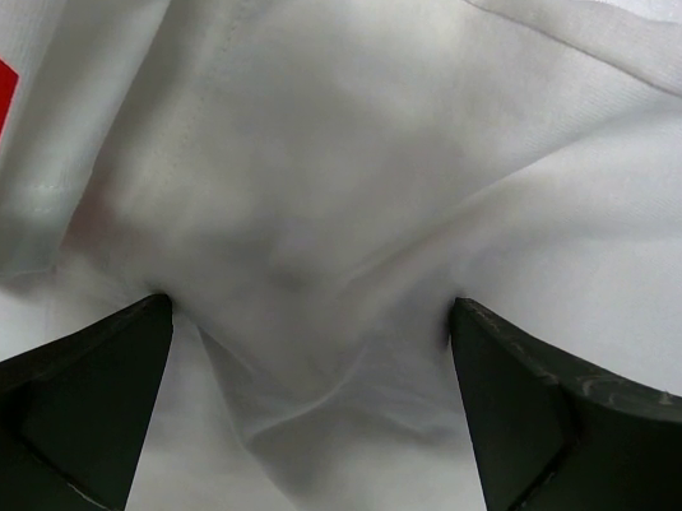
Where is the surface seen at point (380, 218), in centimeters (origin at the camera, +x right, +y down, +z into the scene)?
(1.1, -1.0, 14.2)

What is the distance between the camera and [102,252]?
14.8cm

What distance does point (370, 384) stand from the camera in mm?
162

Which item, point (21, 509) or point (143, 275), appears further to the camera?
point (143, 275)

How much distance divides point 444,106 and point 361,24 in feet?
0.10

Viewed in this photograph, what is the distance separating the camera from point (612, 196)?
0.457 ft

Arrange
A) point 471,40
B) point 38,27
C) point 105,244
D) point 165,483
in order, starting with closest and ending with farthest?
point 38,27
point 471,40
point 105,244
point 165,483

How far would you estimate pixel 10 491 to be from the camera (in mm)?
75

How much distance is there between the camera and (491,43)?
4.97 inches

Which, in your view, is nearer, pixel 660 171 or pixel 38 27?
pixel 38 27

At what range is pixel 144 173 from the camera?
0.456ft

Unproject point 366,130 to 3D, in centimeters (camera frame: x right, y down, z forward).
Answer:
(0.7, -3.3, 13.4)

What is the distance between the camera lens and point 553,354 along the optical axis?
9.9 cm

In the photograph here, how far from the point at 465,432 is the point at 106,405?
114 mm

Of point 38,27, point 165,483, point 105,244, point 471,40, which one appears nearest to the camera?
point 38,27

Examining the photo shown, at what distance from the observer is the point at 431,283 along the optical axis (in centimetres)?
14.9

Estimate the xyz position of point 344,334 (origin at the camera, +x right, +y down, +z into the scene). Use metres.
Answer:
(0.001, 0.024, 0.155)

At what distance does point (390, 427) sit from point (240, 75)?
119 millimetres

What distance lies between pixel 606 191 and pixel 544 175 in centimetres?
1.8

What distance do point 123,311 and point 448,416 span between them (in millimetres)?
106

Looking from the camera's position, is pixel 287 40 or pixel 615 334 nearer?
pixel 287 40

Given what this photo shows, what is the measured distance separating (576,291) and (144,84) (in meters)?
0.14

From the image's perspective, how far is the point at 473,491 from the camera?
17.6 centimetres
